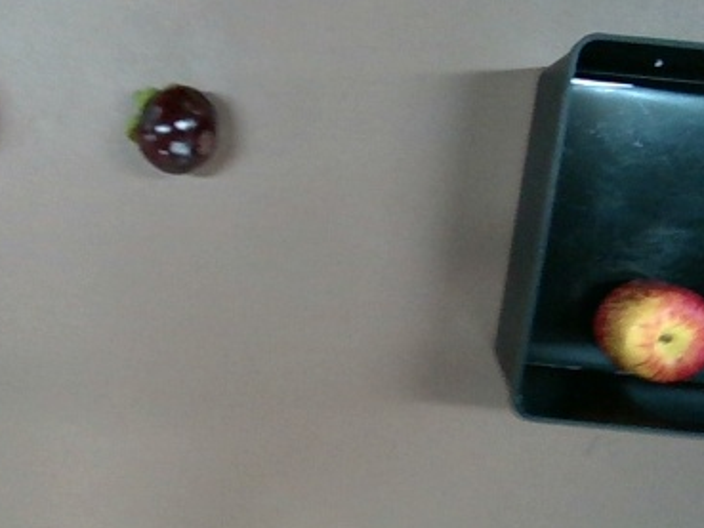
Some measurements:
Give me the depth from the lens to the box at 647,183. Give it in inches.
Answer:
roughly 21.3 inches
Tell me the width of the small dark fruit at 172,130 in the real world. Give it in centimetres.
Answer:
roughly 6.0 centimetres
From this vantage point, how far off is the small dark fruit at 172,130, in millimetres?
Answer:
roughly 503 millimetres
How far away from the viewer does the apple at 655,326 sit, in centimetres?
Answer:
roughly 49.9 centimetres
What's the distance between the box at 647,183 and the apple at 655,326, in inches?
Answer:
roughly 4.5 inches
